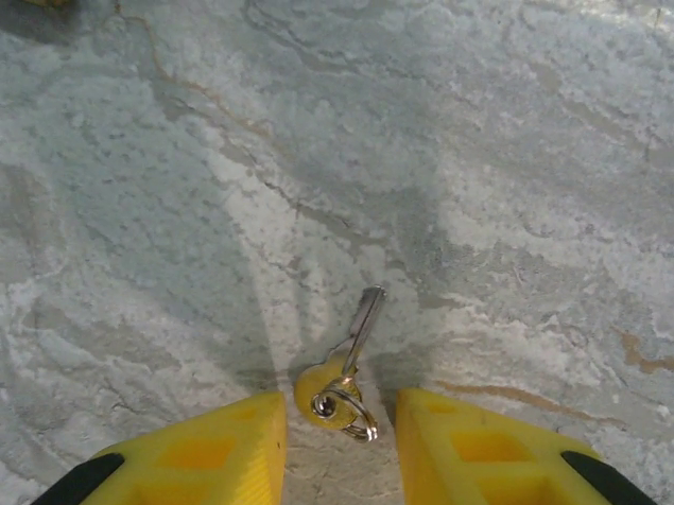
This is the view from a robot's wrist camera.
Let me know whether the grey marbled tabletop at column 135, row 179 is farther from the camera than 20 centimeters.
no
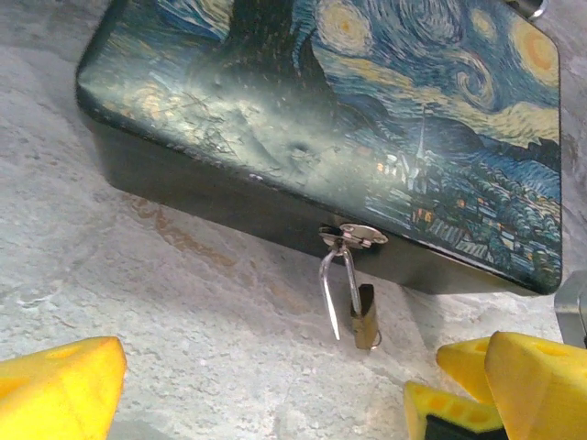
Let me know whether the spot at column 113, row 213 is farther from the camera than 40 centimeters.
no
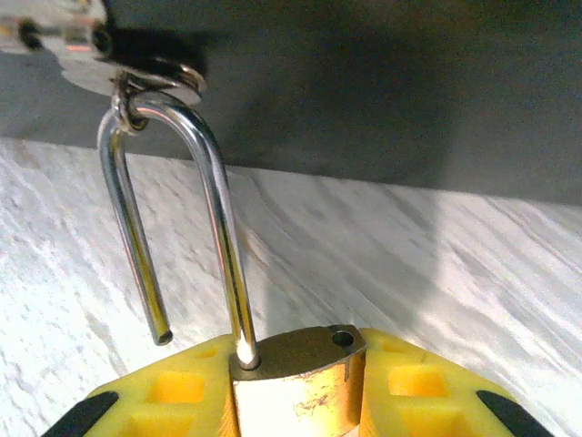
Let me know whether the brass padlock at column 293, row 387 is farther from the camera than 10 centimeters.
no
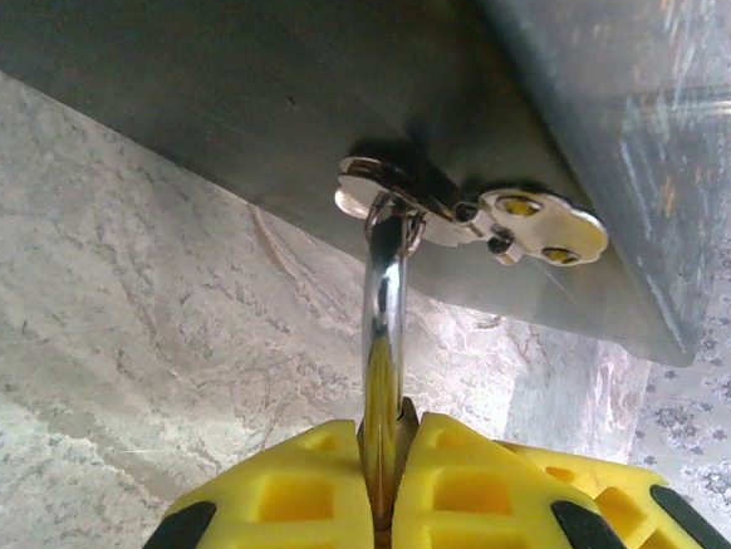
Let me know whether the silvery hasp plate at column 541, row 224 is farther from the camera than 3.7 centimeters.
yes
